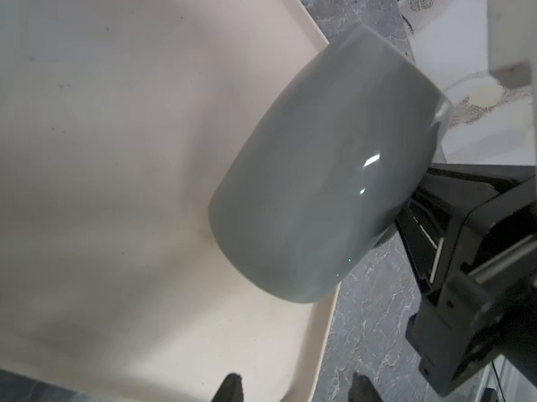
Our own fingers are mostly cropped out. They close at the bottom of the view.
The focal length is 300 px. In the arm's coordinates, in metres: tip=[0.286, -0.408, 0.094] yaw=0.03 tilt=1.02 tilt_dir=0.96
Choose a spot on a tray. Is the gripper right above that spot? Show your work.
Tray: at (55, 269)
Where the gripper would land: (187, 360)
Offset right in the image ≈ -0.057 m
Offset up in the image ≈ 0.036 m
Image right, in the arm's axes = (cos(yaw), sin(yaw)) = (cos(0.03), sin(0.03)) = (1.000, 0.030)
Image up, in the arm's axes = (-sin(yaw), cos(yaw)) = (-0.030, 1.000)
Move = offset right × image right + offset up × image up = -0.057 × (1.000, 0.030) + 0.036 × (-0.030, 1.000) = (-0.058, 0.034) m
Target = tip + move = (0.286, -0.408) + (-0.058, 0.034) = (0.228, -0.374) m
Distance to move = √((-0.058)² + 0.034²) = 0.067 m
Lined up (within 0.02 m)? 0.067 ≥ 0.02, so no
